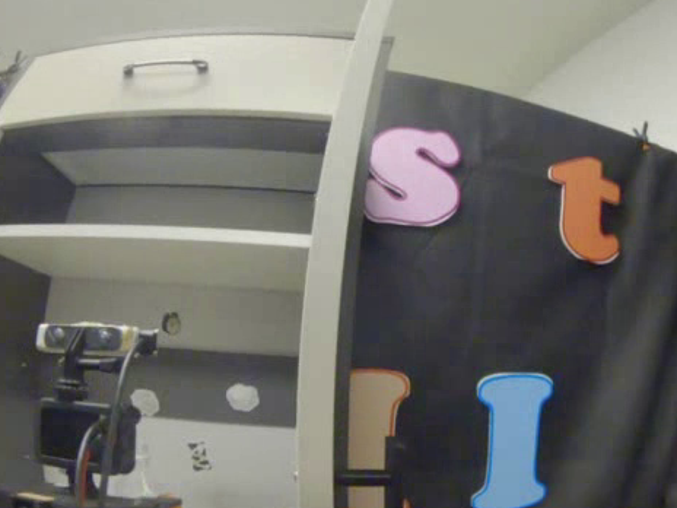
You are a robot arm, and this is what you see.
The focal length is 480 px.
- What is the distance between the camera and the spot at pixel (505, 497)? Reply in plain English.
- Relative to the camera, the spot at pixel (505, 497) sits at a depth of 63 cm.
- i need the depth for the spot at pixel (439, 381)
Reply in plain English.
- The camera's distance to the spot at pixel (439, 381) comes out to 71 cm.
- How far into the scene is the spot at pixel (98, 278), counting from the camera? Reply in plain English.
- The picture puts the spot at pixel (98, 278) at a depth of 68 cm.
